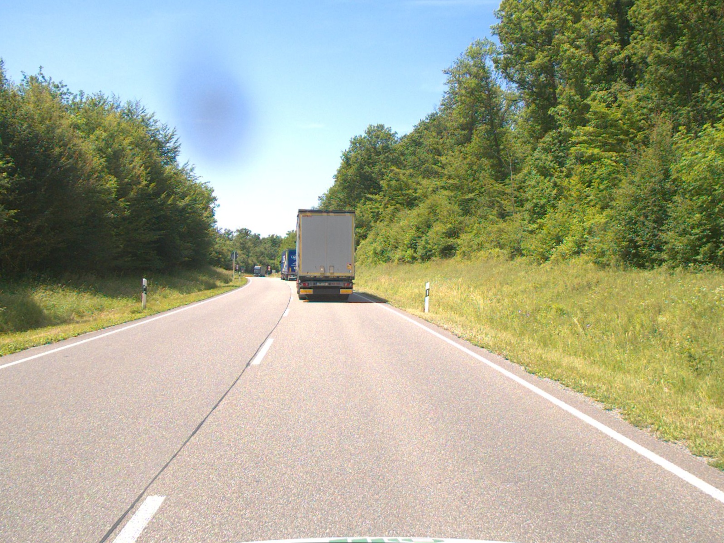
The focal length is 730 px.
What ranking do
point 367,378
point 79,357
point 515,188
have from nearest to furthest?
point 367,378 → point 79,357 → point 515,188

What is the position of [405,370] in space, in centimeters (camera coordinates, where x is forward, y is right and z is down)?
(1101, 65, 142)

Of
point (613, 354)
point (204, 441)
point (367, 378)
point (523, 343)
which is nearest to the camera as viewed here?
point (204, 441)

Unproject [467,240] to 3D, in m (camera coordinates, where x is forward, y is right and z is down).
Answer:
(54.15, 7.76, -2.16)

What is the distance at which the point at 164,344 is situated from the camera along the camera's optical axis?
47.8 feet

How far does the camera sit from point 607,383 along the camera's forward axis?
9.89m

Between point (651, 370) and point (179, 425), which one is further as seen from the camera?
point (651, 370)

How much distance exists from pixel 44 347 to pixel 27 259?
828 inches

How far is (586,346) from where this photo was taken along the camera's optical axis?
1440cm

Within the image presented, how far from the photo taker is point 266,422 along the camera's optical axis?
7.27 metres

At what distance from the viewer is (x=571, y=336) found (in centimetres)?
1567

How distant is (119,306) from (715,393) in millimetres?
22154

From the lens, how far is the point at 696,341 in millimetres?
13472

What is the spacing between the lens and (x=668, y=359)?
12.3 meters

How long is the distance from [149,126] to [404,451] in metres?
57.2

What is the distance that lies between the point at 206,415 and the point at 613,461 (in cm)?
399

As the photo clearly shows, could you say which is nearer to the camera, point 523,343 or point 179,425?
point 179,425

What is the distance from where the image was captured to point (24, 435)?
657 cm

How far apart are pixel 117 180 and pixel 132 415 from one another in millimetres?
35356

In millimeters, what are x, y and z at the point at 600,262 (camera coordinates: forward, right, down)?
(27292, 8862, -321)

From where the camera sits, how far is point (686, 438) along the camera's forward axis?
6876 mm

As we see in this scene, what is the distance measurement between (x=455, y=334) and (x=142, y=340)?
7208 millimetres

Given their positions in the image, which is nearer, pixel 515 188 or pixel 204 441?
pixel 204 441
